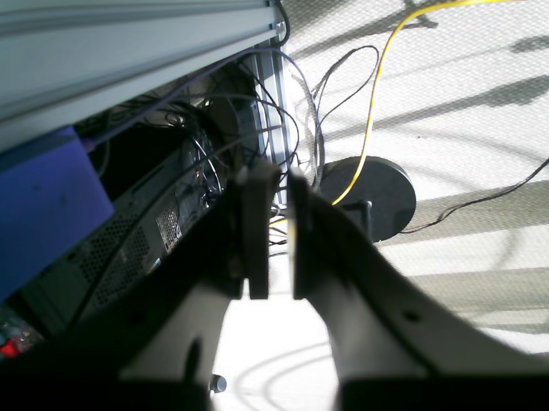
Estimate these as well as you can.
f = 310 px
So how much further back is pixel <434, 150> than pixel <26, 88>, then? ~490 mm
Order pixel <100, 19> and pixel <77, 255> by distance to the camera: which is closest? pixel <100, 19>
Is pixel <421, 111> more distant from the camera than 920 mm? no
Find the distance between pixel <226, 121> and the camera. ~666 mm
